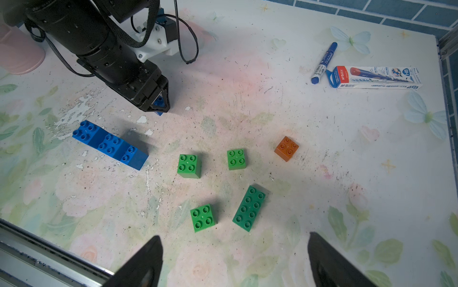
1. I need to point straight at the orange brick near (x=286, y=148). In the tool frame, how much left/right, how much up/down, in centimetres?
10.1 to the right, 4.7 down
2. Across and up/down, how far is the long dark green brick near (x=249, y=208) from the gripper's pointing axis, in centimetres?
2.9 to the right, 11.5 down
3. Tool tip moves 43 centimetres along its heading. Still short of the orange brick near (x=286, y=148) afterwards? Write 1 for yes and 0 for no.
0
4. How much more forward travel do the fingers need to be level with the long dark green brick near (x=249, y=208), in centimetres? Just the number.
13.5
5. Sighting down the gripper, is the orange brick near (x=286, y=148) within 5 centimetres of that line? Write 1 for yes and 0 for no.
0
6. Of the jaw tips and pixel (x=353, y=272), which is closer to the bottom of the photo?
pixel (x=353, y=272)
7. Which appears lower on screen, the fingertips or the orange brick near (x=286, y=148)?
the fingertips
